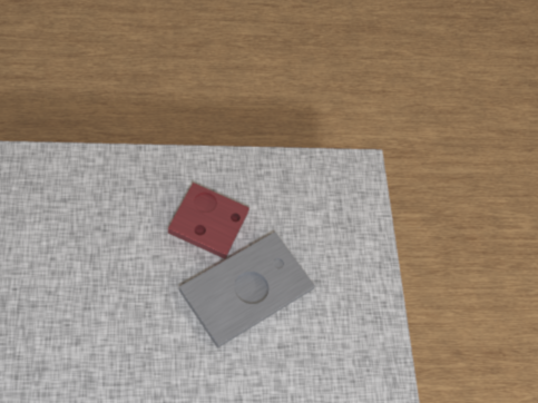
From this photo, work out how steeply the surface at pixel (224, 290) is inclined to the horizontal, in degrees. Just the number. 0
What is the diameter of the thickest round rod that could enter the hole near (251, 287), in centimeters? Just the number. 5
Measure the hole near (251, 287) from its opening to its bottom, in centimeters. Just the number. 1
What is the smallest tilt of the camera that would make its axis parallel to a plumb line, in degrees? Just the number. 30
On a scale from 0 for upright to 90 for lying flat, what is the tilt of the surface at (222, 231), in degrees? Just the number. 90
